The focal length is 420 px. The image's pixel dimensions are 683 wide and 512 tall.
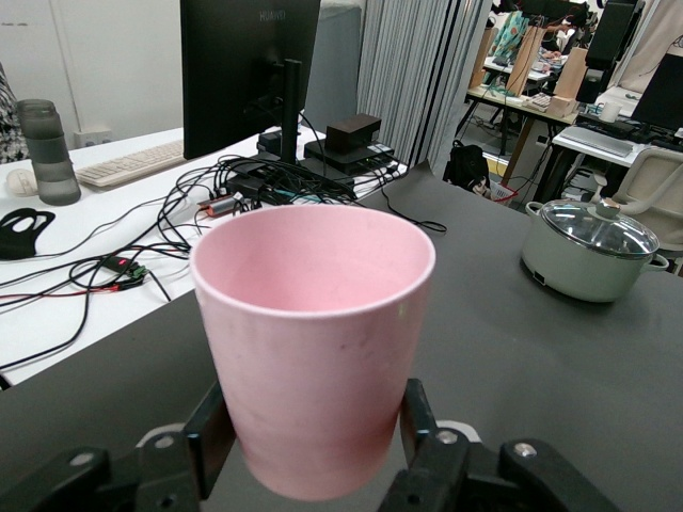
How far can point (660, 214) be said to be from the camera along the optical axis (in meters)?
1.73

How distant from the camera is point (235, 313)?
0.10 metres

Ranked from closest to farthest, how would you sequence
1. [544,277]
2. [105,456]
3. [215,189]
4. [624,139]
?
[105,456] < [544,277] < [215,189] < [624,139]

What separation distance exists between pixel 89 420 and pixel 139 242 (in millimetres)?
414

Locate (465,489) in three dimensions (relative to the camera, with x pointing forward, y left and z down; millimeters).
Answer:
(97, -28, 54)

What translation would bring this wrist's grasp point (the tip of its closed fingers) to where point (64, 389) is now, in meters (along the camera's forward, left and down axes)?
(0.391, 0.370, 0.113)

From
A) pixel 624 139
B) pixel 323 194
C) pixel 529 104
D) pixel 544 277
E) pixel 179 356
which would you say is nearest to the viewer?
pixel 179 356

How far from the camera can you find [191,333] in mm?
668

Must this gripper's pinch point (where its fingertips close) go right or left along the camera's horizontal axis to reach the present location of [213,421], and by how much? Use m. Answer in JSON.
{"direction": "left", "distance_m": 0.033}

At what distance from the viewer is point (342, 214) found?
0.15m

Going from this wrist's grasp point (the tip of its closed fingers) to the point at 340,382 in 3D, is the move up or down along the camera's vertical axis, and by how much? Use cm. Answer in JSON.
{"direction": "up", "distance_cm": 3.1}

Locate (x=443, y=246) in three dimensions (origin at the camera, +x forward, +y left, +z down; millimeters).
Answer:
(997, -237, -33)

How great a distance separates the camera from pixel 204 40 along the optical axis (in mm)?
759

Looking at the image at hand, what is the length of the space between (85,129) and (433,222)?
6.448 ft

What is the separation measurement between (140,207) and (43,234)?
200mm

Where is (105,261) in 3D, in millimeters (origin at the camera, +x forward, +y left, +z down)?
(777, 454, 3)

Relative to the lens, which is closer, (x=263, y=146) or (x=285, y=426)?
(x=285, y=426)

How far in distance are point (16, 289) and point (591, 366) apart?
1013 mm

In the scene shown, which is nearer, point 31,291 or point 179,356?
point 179,356

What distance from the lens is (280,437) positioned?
0.389ft

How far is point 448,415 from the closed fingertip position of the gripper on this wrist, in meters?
0.51

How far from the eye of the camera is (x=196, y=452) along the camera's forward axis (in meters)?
0.12

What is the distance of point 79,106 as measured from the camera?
6.703ft

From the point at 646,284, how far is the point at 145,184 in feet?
4.17

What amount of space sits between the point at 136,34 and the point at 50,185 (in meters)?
1.63

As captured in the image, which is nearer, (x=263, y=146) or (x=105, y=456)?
(x=105, y=456)

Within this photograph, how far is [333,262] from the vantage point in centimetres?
16.0
